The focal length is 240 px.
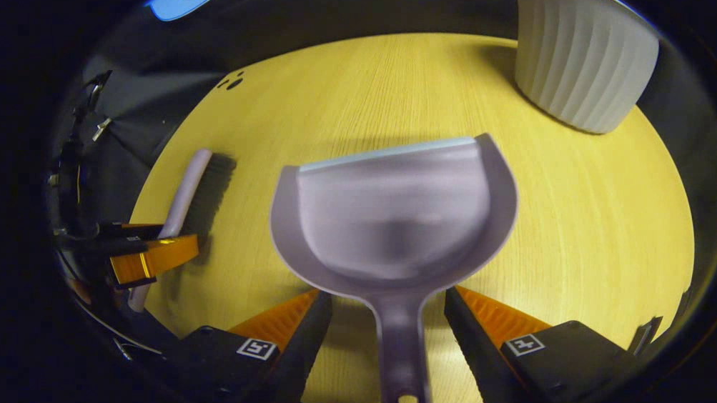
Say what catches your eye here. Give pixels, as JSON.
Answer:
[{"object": "broom", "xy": [187, 193]}, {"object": "lilac dustpan", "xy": [394, 219]}, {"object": "white ribbed garbage bin", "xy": [573, 54]}]

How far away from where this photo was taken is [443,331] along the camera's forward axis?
144 mm

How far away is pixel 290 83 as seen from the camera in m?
0.37

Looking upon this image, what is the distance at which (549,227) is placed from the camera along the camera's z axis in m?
0.15

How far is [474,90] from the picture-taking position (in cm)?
24.8

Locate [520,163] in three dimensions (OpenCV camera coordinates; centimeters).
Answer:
(16.4, -4.3, 18.9)

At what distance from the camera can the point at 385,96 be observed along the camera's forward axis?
280 mm

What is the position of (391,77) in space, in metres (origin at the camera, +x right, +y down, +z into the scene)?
(0.045, -0.214, 0.299)

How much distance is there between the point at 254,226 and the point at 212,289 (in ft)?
0.36

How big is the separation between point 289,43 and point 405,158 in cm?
53.7

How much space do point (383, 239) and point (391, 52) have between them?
38.7 cm

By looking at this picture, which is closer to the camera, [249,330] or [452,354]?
[249,330]

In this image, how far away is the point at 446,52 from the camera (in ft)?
1.01

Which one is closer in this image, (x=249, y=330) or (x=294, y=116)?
(x=249, y=330)

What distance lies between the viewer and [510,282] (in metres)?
0.15

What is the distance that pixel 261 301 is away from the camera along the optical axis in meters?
0.20

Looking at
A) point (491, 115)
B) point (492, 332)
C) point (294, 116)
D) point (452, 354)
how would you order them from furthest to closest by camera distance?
point (294, 116) → point (491, 115) → point (452, 354) → point (492, 332)

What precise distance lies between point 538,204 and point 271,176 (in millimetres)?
296
